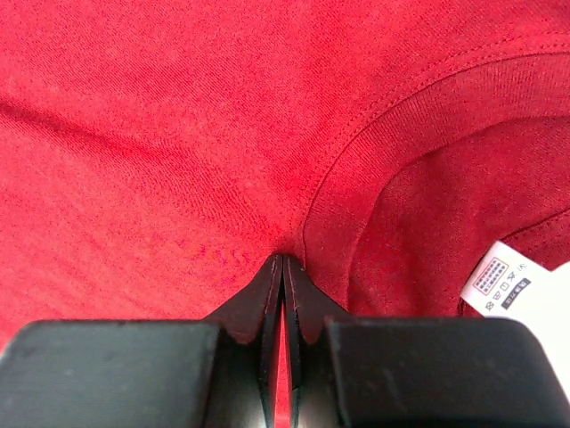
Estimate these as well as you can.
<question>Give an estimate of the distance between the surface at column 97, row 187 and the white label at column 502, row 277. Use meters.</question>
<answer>0.152 meters.</answer>
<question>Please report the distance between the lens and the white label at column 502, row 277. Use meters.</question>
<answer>0.118 meters.</answer>
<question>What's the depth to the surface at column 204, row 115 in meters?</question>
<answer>0.120 meters.</answer>
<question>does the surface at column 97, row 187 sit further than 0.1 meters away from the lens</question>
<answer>Yep.</answer>
